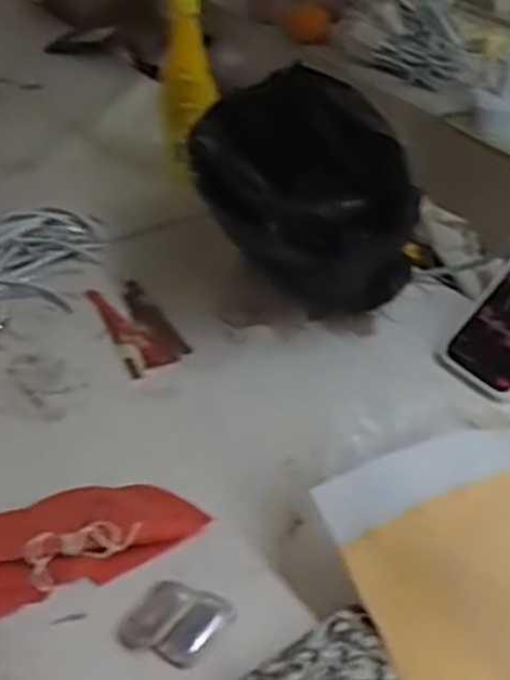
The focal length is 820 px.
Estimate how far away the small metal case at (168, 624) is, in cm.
50.2
